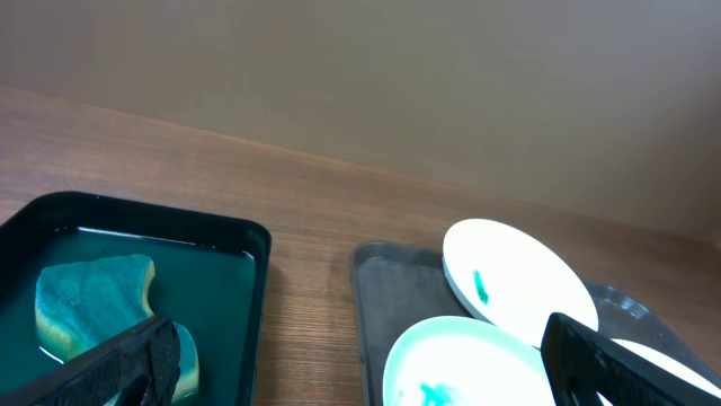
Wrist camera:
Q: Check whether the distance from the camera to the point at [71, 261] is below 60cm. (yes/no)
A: Yes
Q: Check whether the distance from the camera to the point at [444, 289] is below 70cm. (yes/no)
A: Yes
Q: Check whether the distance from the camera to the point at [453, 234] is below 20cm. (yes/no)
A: No
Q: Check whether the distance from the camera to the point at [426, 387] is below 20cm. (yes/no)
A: No
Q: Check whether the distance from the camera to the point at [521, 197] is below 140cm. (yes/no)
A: Yes
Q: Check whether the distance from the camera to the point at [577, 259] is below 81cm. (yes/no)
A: Yes
